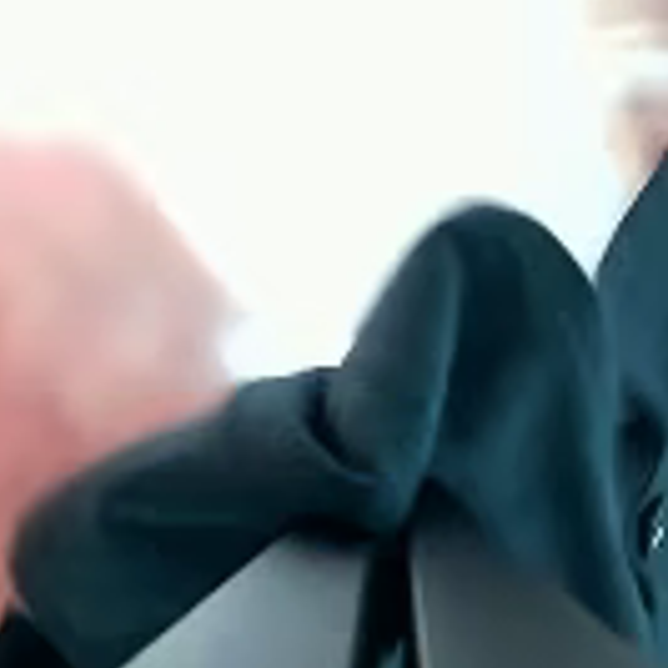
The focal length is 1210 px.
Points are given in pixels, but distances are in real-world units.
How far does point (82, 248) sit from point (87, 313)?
1.4cm

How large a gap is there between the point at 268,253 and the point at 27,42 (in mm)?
85

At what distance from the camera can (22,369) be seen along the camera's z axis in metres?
0.24

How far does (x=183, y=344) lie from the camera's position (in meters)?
0.28

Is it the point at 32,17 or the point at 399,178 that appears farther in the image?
the point at 399,178

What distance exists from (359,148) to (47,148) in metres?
0.09

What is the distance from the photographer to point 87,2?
232 mm

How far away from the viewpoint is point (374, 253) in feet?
1.05

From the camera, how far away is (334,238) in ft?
1.01

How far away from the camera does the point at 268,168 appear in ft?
0.93

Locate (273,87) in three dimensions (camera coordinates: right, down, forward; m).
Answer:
(-0.014, -0.056, 0.276)

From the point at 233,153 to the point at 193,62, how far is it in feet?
0.08

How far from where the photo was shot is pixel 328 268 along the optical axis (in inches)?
12.14

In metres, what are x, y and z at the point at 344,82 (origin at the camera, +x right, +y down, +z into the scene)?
(0.002, -0.061, 0.293)

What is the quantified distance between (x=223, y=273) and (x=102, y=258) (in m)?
0.04

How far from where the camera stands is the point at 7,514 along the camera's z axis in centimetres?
25.2

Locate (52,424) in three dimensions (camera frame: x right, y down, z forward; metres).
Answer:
(-0.059, 0.019, 0.255)

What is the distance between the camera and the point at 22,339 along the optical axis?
0.24 m

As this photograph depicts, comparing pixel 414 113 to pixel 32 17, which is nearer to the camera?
pixel 32 17

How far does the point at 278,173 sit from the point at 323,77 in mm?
26
